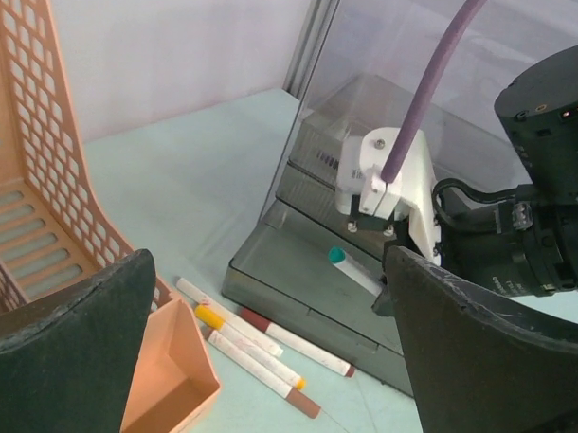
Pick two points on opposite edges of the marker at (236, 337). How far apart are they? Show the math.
Actual span ≈ 12.1 cm
Edge pixels: (196, 308), (303, 387)
Apparent span = √((303 − 196)² + (387 − 308)²) = 133 px
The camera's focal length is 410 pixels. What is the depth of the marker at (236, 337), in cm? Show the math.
Depth = focal length × actual span ÷ apparent span = 410 × 12.1 ÷ 133 = 37.3 cm
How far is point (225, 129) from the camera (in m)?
0.64
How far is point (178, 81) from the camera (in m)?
0.59
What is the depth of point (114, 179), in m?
0.49
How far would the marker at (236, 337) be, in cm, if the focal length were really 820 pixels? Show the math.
Depth = focal length × actual span ÷ apparent span = 820 × 12.1 ÷ 133 = 74.6 cm
